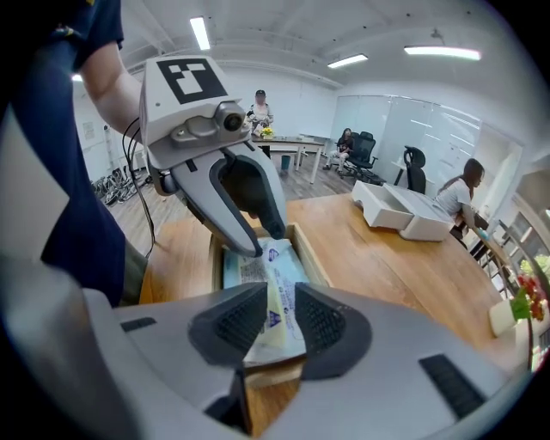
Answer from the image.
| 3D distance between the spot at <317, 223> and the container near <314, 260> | 195 mm |
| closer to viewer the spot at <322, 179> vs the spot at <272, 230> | the spot at <272, 230> |
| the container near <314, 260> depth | 137 mm |
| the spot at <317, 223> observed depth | 320 mm |
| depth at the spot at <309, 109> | 3534 mm |
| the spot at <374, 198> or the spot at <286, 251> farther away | the spot at <374, 198> |
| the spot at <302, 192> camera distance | 2104 mm |
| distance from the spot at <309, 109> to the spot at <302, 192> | 3574 mm |
